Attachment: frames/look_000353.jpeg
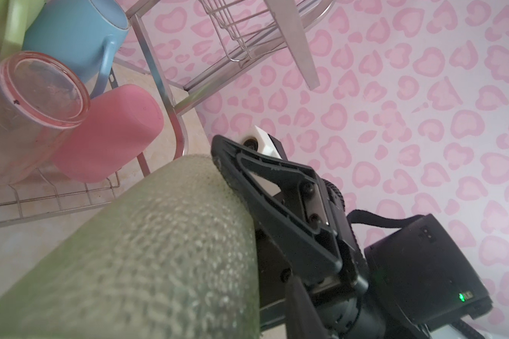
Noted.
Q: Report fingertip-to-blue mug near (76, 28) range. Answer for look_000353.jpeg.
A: 324 millimeters
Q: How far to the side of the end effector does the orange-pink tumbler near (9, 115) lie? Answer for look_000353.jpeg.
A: 177 millimeters left
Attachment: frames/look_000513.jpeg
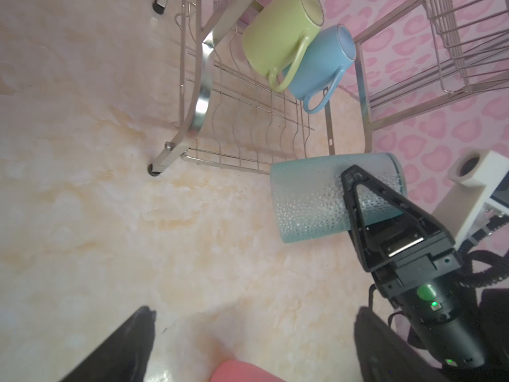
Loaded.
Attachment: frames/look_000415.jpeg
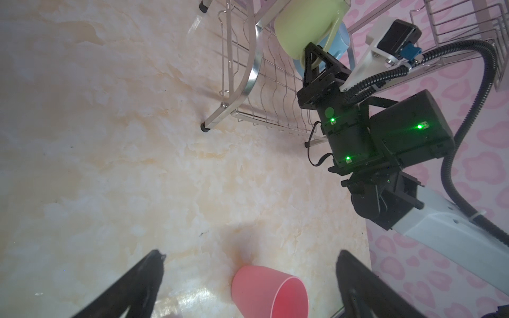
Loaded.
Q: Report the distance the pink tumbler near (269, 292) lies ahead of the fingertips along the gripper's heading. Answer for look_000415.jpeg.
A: 72 millimeters
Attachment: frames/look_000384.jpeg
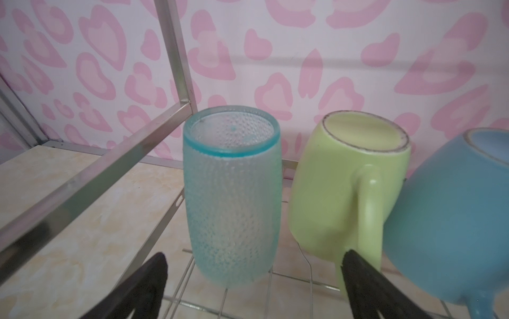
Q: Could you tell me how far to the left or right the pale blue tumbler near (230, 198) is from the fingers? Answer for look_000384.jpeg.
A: 11 millimeters left
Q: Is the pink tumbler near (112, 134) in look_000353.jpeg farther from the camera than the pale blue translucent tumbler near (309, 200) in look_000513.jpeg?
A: yes
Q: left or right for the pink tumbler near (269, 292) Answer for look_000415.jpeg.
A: right
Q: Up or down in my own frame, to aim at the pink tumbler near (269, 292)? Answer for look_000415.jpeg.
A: down
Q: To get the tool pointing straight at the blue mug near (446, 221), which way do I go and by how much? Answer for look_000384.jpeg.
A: 130 millimeters right / 1 millimeter up
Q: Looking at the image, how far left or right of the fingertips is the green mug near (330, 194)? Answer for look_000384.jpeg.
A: 56 millimeters right
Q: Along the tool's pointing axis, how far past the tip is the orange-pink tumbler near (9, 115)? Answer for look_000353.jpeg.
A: 112 millimeters
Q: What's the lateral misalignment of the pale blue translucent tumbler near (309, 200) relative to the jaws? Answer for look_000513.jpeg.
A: 53 millimeters right
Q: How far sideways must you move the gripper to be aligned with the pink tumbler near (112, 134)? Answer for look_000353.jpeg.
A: 148 millimeters left
